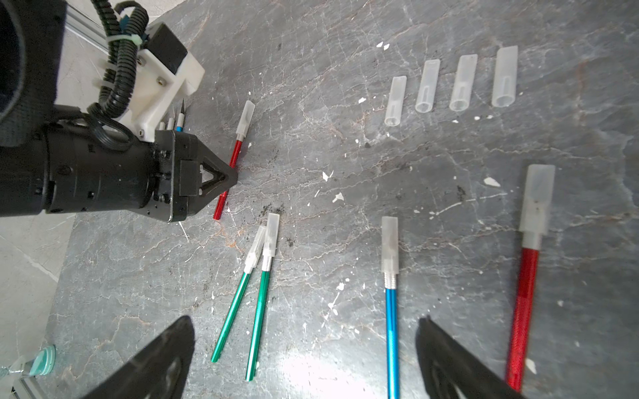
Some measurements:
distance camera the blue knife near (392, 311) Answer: 16.3 cm
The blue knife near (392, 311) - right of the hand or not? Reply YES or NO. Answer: YES
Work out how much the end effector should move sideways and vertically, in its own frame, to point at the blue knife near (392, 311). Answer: right by 6.1 cm, then down by 5.3 cm
